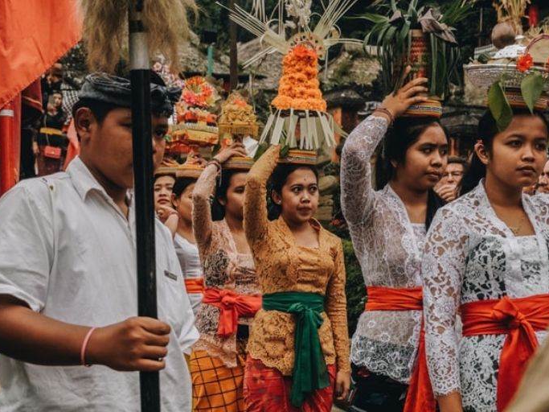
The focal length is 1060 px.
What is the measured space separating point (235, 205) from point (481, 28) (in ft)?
24.9

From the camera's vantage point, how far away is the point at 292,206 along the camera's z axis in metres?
6.81

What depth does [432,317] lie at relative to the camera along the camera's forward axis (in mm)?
4644

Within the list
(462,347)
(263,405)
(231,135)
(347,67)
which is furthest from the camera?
(347,67)

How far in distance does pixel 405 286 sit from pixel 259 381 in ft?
4.29

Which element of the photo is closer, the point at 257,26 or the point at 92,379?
the point at 92,379

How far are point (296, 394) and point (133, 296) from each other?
3323 millimetres

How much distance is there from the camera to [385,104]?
5.68 meters

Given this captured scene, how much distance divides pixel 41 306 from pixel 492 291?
2.23 meters

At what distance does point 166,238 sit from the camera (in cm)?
367

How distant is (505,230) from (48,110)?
49.6 ft

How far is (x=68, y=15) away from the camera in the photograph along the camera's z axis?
208 inches

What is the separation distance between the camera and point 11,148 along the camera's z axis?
546cm

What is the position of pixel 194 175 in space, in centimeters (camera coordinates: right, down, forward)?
(-63, -25, 836)

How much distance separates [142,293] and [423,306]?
8.16 feet

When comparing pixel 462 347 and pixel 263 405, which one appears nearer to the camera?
pixel 462 347

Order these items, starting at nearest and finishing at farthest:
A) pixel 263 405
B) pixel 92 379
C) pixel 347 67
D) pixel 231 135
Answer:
pixel 92 379
pixel 263 405
pixel 231 135
pixel 347 67

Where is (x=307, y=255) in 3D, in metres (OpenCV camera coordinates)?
(0.21, 0.31, 6.62)

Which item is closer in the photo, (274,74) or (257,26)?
(257,26)

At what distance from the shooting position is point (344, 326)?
6.87 metres

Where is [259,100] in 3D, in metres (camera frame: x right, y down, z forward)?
(-0.30, -2.10, 20.97)

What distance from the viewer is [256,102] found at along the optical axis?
20.9 metres

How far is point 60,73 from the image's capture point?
63.2ft
